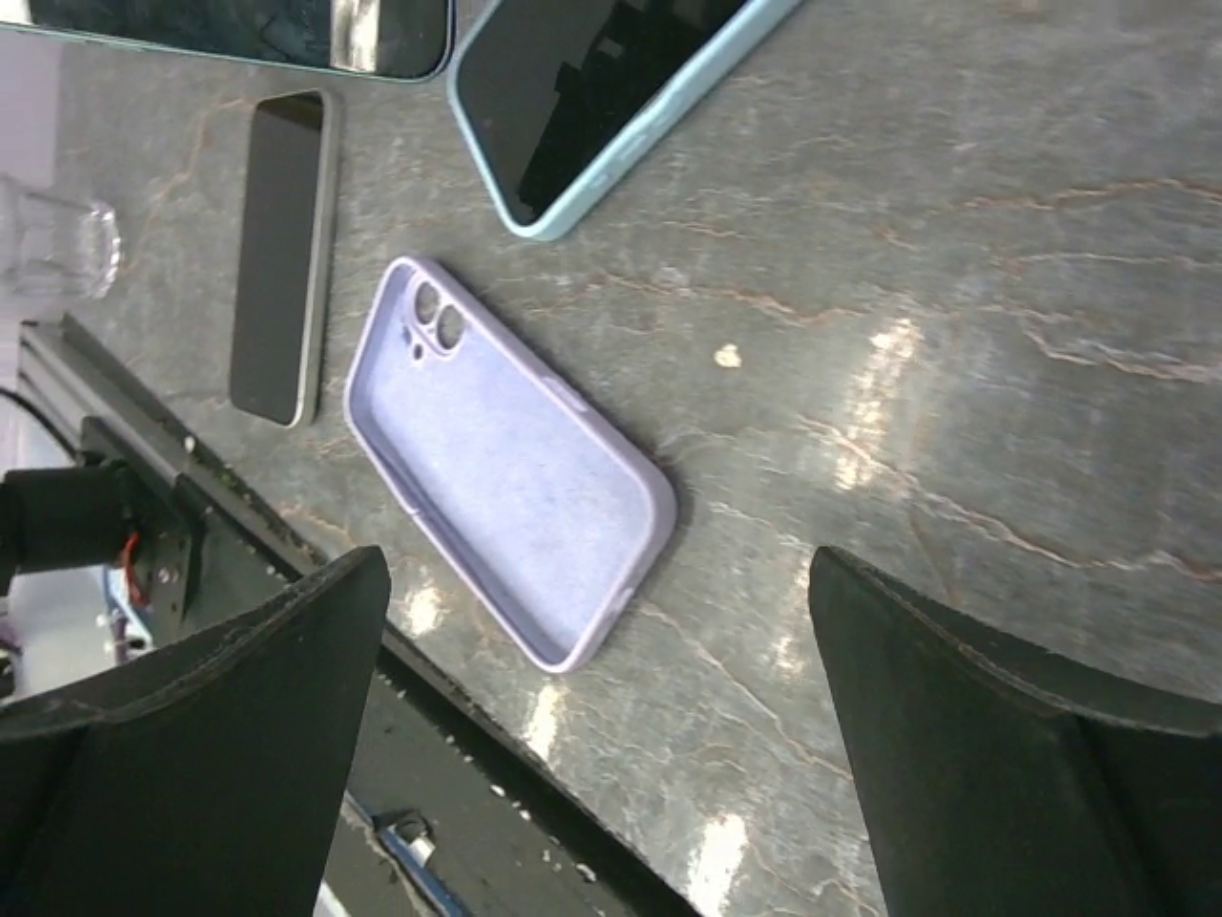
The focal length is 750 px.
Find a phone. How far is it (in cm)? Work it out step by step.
Location: (294, 128)
Endpoints: (269, 419), (299, 94)
Size in pixels = sqrt((299 - 269)^2 + (419 - 94)^2) = 326 px
True size ≈ 14.4 cm
Depth = focal length * true size / size in pixels = 750 * 14.4 / 326 = 33.1 cm
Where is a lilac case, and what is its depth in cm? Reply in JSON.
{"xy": [545, 507], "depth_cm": 24.3}
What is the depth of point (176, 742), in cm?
7.6
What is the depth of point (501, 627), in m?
0.263
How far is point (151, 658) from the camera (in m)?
0.092
